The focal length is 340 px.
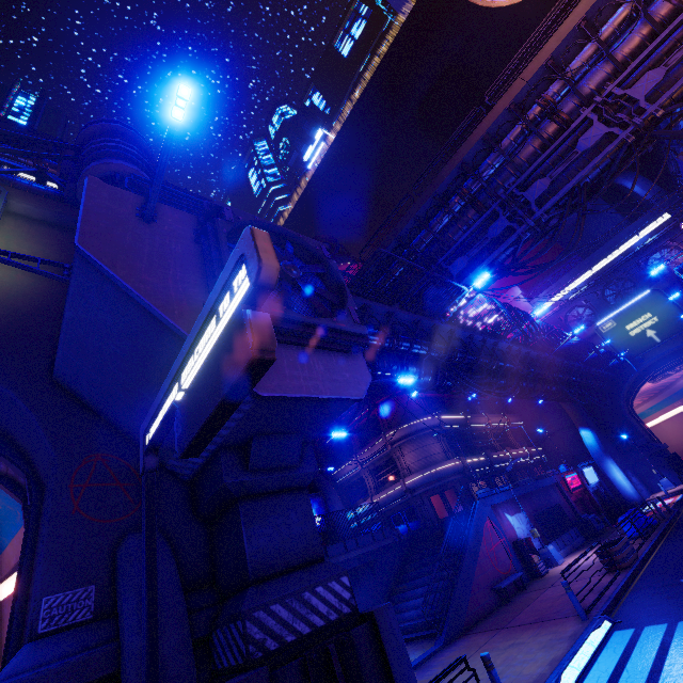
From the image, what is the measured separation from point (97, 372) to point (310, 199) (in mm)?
78355

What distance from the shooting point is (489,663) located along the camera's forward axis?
7926 mm

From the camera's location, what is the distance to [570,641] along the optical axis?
32.4 ft

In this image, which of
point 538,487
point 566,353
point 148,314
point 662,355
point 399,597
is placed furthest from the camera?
point 662,355

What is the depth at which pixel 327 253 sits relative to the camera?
11398mm

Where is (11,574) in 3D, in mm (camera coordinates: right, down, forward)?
(-15007, 10594, 15516)

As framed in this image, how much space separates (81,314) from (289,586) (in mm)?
8035

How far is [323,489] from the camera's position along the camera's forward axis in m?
30.5

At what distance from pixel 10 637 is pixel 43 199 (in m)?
14.0

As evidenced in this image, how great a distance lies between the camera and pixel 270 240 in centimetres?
415

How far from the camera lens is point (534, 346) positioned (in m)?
25.2

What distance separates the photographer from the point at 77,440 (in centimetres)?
925

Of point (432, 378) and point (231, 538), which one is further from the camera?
point (432, 378)

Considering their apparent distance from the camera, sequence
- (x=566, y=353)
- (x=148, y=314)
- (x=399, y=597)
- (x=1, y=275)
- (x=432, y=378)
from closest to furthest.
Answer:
1. (x=148, y=314)
2. (x=1, y=275)
3. (x=432, y=378)
4. (x=399, y=597)
5. (x=566, y=353)

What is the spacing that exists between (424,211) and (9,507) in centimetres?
2360

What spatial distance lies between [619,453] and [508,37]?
226ft

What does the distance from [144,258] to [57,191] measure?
442 inches

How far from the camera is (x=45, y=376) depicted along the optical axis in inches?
384

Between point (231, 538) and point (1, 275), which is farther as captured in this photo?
point (1, 275)

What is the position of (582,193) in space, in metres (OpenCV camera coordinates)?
(11.08, -6.81, 15.73)

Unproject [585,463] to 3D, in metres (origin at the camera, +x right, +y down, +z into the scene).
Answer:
(27.65, 13.85, 38.72)

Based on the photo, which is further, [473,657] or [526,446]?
[526,446]

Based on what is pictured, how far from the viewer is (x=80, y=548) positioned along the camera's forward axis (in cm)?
797
